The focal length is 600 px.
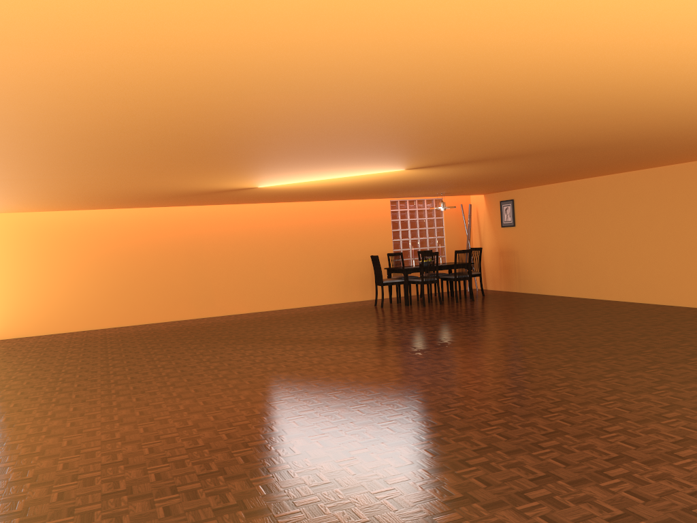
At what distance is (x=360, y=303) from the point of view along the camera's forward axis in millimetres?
10044

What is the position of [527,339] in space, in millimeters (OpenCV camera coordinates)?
(1719, 750, 5807)

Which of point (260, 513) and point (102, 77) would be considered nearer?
point (102, 77)

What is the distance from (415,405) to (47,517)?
2117 millimetres

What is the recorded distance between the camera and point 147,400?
14.4 feet

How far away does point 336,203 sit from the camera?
10.2 m

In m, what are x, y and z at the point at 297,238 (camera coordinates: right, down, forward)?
(-0.85, -0.39, 9.96)

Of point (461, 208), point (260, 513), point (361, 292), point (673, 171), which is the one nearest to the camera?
point (260, 513)

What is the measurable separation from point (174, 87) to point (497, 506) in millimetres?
2071

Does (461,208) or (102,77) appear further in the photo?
(461,208)

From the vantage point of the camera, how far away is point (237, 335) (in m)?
7.32

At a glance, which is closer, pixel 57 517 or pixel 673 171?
pixel 57 517

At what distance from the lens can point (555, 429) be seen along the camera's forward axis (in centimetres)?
318

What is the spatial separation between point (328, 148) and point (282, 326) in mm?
4021

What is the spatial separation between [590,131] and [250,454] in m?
3.13

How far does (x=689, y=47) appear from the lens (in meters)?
2.30

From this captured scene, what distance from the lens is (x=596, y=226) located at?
8.46m

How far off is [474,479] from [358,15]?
1.93m

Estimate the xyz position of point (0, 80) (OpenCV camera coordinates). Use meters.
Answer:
(-1.24, -0.65, 2.15)

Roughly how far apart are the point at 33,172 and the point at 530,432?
3.86m

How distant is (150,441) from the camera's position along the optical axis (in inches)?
135

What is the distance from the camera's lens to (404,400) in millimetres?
3943

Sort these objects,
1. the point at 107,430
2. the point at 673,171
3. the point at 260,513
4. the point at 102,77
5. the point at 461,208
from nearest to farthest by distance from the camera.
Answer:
the point at 102,77, the point at 260,513, the point at 107,430, the point at 673,171, the point at 461,208
